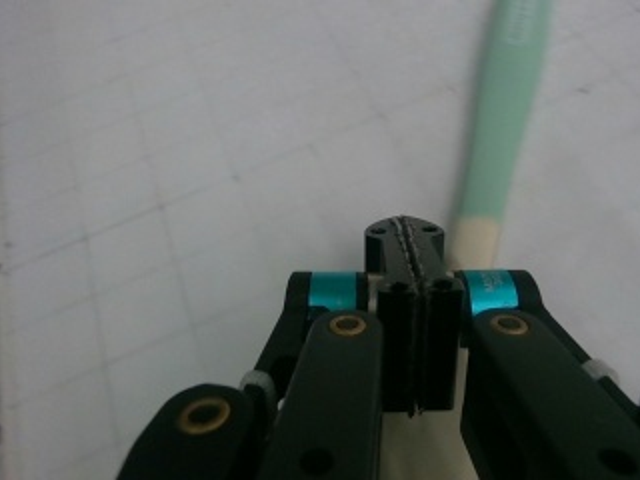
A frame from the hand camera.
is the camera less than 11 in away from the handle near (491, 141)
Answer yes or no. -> yes
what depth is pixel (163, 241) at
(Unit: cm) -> roughly 13 cm
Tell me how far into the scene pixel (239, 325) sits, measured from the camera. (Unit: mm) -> roughly 111 mm
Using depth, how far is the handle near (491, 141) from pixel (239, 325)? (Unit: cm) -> roughly 9 cm
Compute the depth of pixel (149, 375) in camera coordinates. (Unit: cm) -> roughly 11 cm
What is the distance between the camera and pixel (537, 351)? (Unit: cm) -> roughly 6 cm
